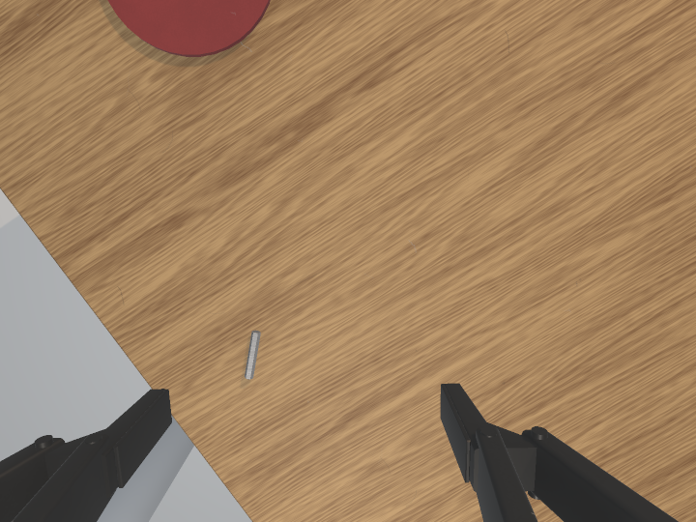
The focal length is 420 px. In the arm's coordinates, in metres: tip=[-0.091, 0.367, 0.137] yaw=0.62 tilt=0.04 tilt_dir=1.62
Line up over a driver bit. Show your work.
Driver bit: pixel (252, 354)
Where the gripper would land: (320, 316)
Offset right in the picture ≈ -0.046 m
Offset up in the picture ≈ -0.022 m
Picture right, in the arm's axes = (cos(yaw), sin(yaw)) = (cos(0.62), sin(0.62)) = (0.814, 0.581)
Picture up, in the arm's axes = (-sin(yaw), cos(yaw)) = (-0.581, 0.814)
Move = offset right × picture right + offset up × picture up = -0.046 × (0.814, 0.581) + (-0.022) × (-0.581, 0.814) = (-0.025, -0.045) m
Goal = tip + move = (-0.091, 0.367) + (-0.025, -0.045) = (-0.116, 0.322) m
Length of the move = √((-0.025)² + (-0.045)²) = 0.051 m
Lined up before the move (within 0.02 m)? 0.051 ≥ 0.02, so no
